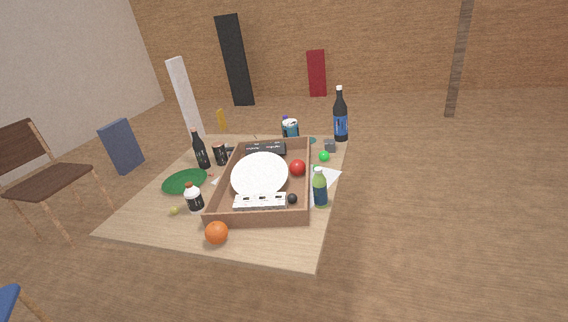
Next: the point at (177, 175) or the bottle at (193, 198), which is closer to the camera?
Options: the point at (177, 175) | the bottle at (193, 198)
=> the bottle at (193, 198)
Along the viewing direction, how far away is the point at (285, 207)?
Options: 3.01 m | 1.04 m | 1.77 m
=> 1.04 m
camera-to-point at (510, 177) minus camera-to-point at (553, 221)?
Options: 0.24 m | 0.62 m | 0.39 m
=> 0.39 m
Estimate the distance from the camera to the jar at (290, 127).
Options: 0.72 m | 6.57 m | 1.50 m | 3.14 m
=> 1.50 m
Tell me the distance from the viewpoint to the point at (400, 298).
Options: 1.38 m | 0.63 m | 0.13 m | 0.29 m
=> 1.38 m
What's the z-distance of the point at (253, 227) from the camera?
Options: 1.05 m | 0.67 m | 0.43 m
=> 1.05 m
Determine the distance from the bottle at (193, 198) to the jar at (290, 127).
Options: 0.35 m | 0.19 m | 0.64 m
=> 0.64 m
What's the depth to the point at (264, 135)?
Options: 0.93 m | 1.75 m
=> 1.75 m
